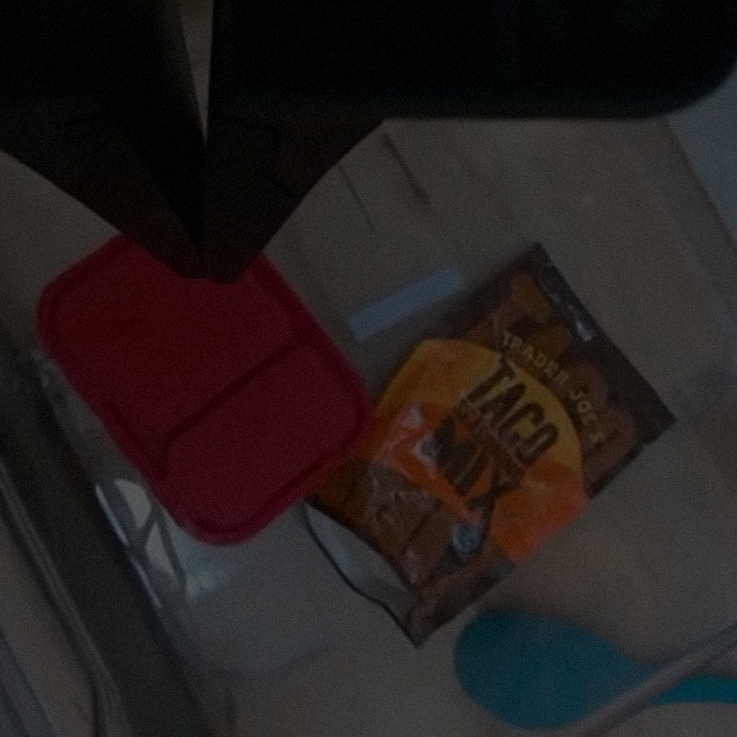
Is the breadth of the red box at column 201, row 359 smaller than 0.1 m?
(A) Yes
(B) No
(A)
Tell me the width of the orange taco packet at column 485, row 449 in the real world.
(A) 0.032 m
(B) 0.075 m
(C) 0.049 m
(B)
